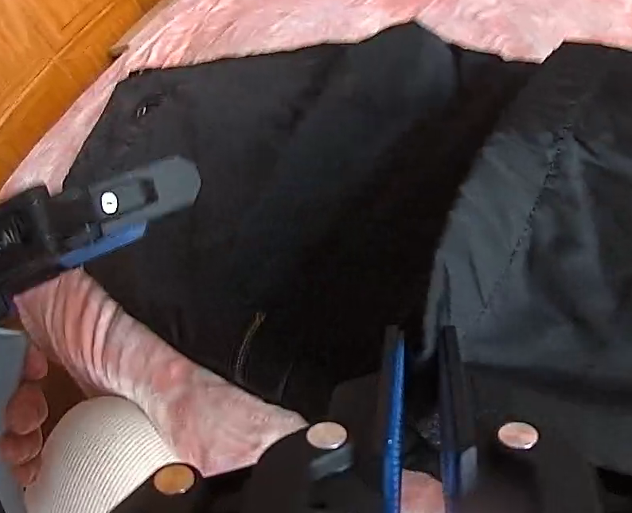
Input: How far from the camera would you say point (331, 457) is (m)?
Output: 0.074
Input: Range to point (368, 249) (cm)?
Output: 22.9
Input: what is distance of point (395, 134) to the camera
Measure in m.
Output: 0.266
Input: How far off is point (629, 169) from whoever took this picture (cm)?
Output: 15.9
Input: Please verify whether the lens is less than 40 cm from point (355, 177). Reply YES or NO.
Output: YES
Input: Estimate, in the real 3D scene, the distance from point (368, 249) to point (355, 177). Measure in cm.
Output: 4.8
